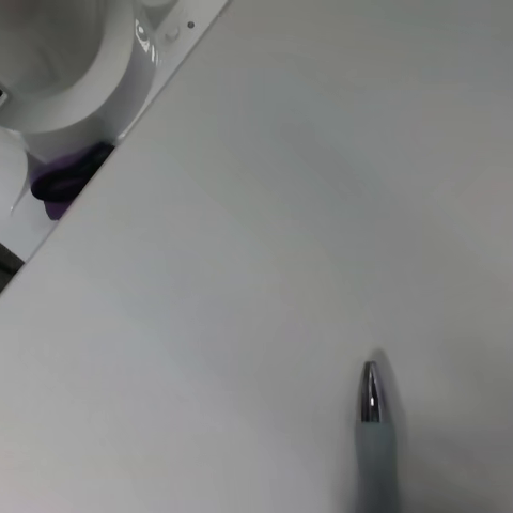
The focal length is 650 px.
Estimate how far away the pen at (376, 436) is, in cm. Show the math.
True span ≈ 1.1 cm
Edges: (355, 437), (395, 436)
Apparent span = √((395 - 355)² + (437 - 436)²) = 40 px
Distance = focal length × true span / apparent span = 650 × 1.1 / 40 = 17.9 cm
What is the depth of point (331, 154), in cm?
19.6
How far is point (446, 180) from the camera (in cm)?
19.2
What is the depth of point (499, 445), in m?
0.182
